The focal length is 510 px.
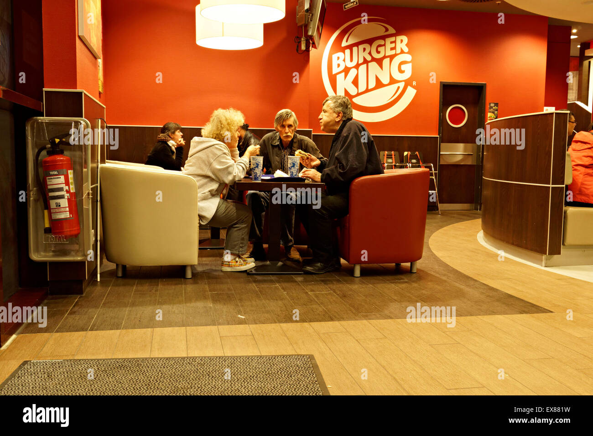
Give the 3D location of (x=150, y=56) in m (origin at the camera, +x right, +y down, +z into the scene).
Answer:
(-2.24, -2.47, 7.81)

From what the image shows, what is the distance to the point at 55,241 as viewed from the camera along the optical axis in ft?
11.3

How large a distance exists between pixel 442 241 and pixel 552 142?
190 centimetres

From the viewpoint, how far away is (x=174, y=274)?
165 inches

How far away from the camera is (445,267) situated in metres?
4.61

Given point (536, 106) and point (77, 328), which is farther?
point (536, 106)

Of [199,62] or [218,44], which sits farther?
[199,62]

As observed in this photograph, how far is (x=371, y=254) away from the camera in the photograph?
4141 millimetres

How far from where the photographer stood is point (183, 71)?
26.0ft

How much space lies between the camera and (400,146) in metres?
9.42

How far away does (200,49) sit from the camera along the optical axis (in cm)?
796

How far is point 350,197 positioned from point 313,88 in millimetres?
5464

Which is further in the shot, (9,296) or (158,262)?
(158,262)

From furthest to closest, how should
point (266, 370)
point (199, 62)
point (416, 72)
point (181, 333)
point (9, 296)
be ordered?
point (416, 72) → point (199, 62) → point (9, 296) → point (181, 333) → point (266, 370)

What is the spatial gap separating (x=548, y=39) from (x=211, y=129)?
30.3 ft

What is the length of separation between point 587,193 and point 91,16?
4721mm

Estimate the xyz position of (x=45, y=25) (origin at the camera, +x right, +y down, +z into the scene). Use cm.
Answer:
(-171, -131, 349)

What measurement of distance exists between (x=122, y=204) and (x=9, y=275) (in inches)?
35.9

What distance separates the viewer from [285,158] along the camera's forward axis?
5.16 meters

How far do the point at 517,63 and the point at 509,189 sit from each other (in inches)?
223

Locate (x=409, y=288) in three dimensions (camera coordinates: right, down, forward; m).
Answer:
(0.85, 0.53, 3.86)

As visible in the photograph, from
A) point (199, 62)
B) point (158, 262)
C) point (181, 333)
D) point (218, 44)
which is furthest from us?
point (199, 62)

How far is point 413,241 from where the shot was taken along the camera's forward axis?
423cm
